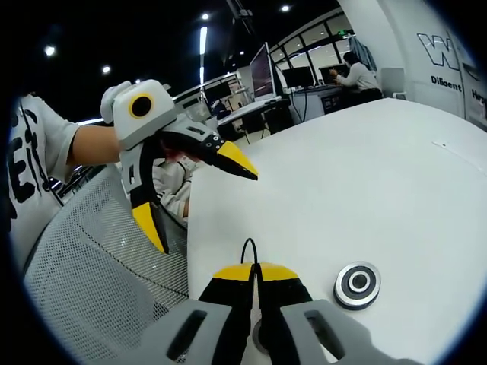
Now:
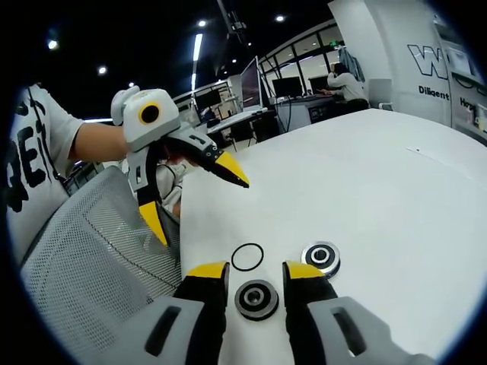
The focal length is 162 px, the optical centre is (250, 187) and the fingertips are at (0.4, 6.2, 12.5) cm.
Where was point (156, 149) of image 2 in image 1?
[151, 145]
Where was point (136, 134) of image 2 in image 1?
[128, 131]
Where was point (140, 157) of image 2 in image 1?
[133, 155]
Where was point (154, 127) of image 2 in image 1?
[147, 121]
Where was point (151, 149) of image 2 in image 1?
[146, 145]
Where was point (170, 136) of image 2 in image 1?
[166, 130]
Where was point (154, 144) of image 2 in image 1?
[149, 139]
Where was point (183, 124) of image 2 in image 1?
[180, 116]
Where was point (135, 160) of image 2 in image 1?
[128, 159]
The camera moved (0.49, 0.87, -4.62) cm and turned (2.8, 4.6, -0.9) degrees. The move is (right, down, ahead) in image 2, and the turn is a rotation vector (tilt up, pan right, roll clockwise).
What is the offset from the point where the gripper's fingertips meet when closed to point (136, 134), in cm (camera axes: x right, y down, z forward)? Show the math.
Same point in image 1: (128, 131)
Lens distortion: too large to triangulate
Depth by eye ≈ 14.9 cm
Right of the camera ≈ -13.5 cm
Down from the camera ≈ -6.2 cm
From the fingertips = (right, down, depth) - fingertips = (-13.5, -6.2, 14.9) - (0.4, 6.2, 12.5) = (-13.9, -12.4, 2.4) cm
Between the fingers? no
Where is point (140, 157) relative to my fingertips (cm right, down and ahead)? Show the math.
Same point in image 1: (133, 155)
Lens distortion: too large to triangulate
Depth by eye ≈ 16.5 cm
Right of the camera ≈ -13.7 cm
Down from the camera ≈ -3.7 cm
From the fingertips = (right, down, depth) - fingertips = (-13.7, -3.7, 16.5) - (0.4, 6.2, 12.5) = (-14.1, -9.9, 4.0) cm
Between the fingers? no
